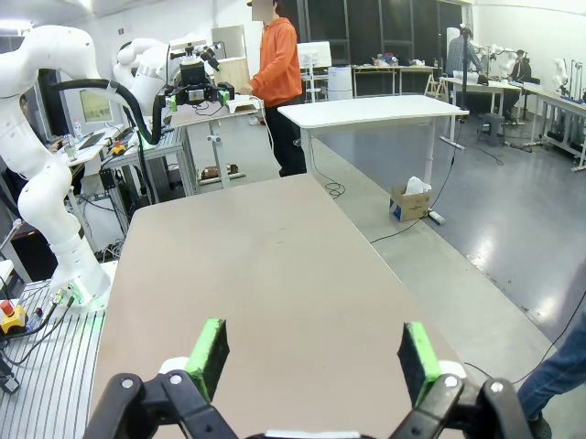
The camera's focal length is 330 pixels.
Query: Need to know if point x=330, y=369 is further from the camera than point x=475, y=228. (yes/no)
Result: no
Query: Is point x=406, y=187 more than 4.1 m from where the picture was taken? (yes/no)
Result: no
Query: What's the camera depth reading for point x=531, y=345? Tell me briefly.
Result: 1.37 m or so.
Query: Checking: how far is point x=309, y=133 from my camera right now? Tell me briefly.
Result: Roughly 1.75 m from the viewpoint.
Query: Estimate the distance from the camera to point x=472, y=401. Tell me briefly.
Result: Estimated at 0.09 m.
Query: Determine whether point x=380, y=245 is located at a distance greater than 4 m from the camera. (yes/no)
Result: no
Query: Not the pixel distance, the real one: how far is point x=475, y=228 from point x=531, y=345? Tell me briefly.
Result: roughly 1.20 m
